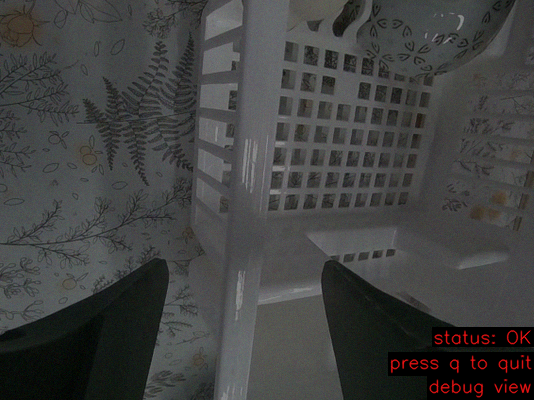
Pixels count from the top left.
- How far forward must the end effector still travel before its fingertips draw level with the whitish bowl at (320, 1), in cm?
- 14.6 centimeters.
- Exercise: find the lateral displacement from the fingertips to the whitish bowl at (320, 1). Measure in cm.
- 4.3 centimeters right.
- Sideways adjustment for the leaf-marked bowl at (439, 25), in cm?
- 13.0 centimeters right.
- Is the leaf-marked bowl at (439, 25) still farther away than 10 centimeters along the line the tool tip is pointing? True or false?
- True.
